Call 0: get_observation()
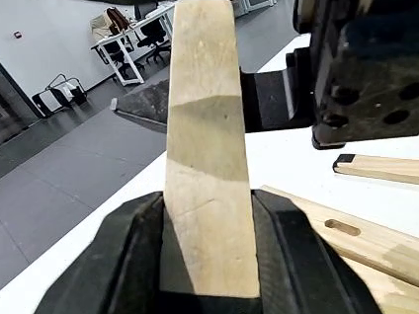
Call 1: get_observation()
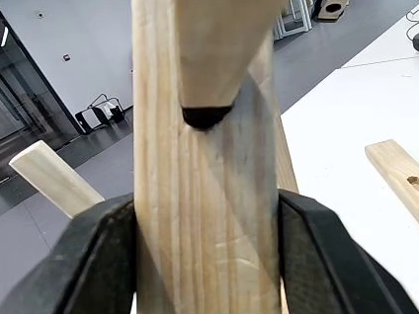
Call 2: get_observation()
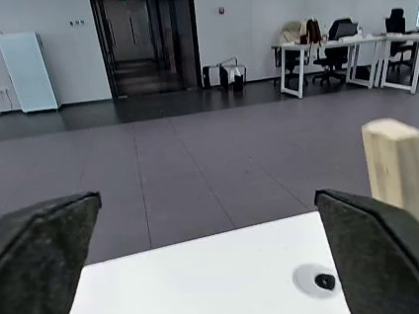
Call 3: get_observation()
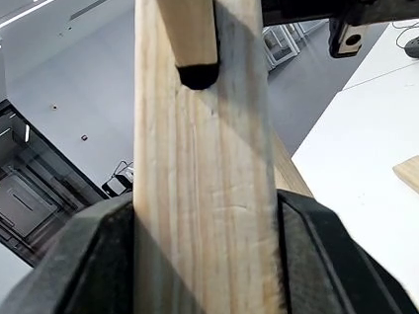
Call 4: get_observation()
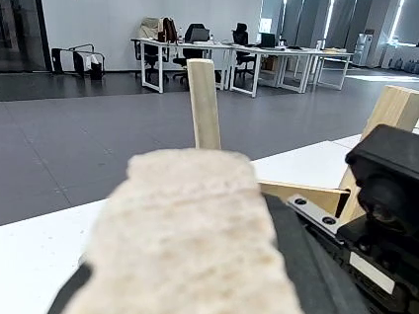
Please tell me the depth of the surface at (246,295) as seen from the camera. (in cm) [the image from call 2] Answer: 35.8 cm
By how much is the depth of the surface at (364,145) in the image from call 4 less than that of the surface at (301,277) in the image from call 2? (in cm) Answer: 24.2 cm
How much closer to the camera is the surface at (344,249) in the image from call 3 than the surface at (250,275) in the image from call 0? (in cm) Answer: 2.5 cm
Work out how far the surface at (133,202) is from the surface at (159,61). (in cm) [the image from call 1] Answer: 4.3 cm
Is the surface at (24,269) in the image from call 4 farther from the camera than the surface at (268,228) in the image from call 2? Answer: no
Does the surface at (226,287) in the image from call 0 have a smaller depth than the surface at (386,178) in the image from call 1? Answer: yes
